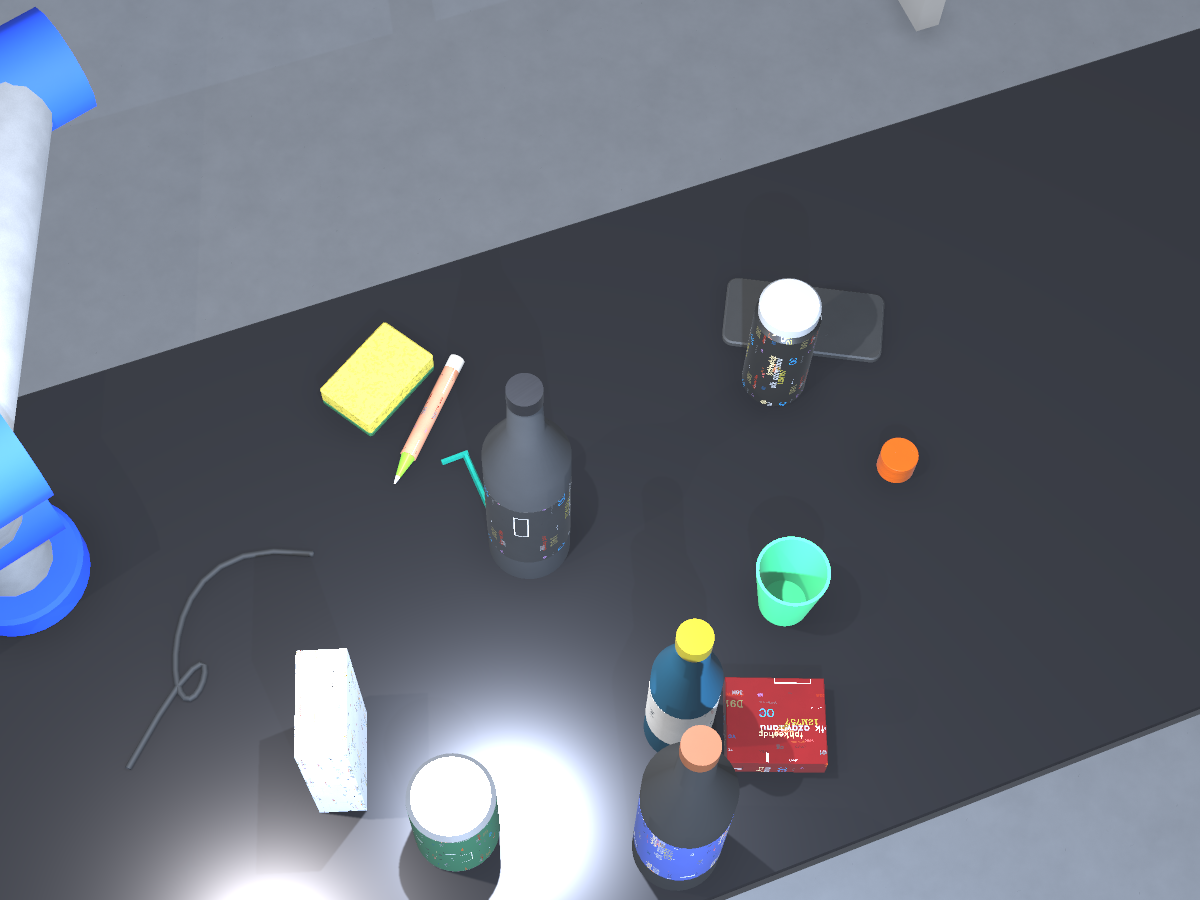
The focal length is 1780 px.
Prompt: What's the depth to the jar located at [781, 341]? In centimetres, please. No need to be exact. Say it as you would aloud.
Response: One hundred sixty-one centimetres

Prompt: Would you say the bottle located at [527, 484] or point [744, 314] is farther from the camera?
Response: Point [744, 314]

Prompt: Judge whether point [291, 436] lies more than 300 centimetres away from the camera. (yes/no)
Response: No

Prompt: quick q: point [812, 186] under 400 centimetres from the cam? (yes/no)
Response: Yes

